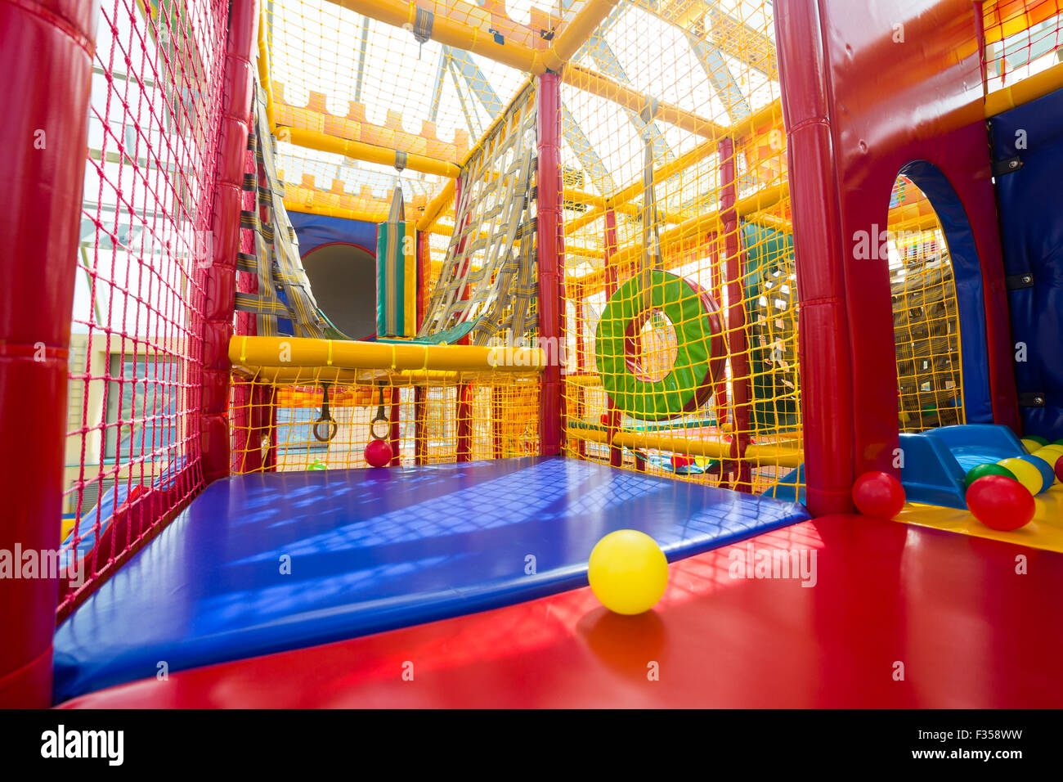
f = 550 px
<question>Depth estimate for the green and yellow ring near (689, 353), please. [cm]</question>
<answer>172.1</answer>
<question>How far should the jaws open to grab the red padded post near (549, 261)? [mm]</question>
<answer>85</answer>
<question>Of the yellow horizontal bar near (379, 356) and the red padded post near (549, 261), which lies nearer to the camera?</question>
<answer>yellow horizontal bar</answer>
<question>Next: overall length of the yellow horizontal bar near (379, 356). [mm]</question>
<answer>1027</answer>
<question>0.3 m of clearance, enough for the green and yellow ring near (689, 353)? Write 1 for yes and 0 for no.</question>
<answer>0</answer>
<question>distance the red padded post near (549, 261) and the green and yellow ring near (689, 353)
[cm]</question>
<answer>67.9</answer>
